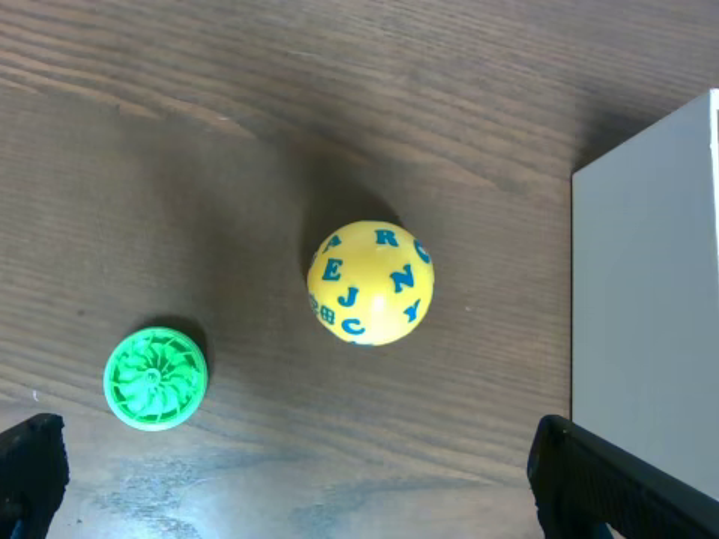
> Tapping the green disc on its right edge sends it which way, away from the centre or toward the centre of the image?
Away from the centre
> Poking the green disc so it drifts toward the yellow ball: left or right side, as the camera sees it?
Left
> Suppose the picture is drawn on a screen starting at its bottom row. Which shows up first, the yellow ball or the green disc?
The green disc
